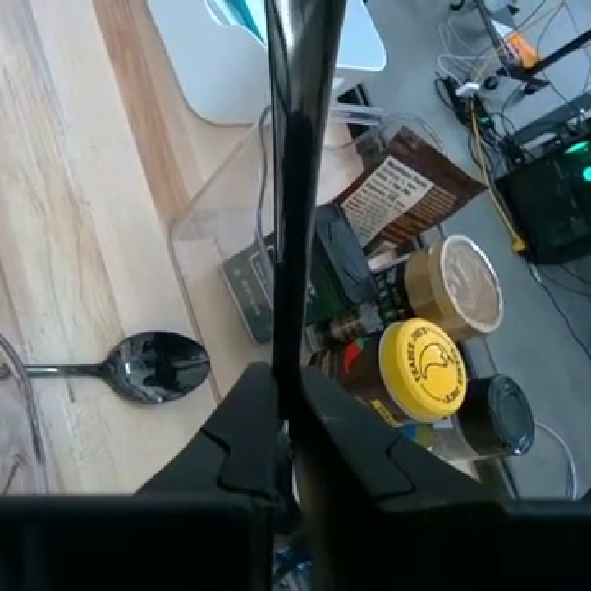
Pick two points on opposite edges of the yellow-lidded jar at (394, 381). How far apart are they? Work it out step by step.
True span ~ 4.3 cm
Edge pixels: (376, 335), (410, 420)
Span in the image = sqrt((410 - 376)**2 + (420 - 335)**2) = 92 px
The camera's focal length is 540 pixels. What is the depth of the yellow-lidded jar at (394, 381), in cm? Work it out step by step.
Depth = focal length * true span / span in the image = 540 * 4.3 / 92 = 25.2 cm
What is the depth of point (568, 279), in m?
2.689
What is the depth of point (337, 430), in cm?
7.5
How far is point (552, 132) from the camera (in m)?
2.549
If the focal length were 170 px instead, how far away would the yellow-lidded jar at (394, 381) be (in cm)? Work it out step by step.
Depth = focal length * true span / span in the image = 170 * 4.3 / 92 = 7.9 cm
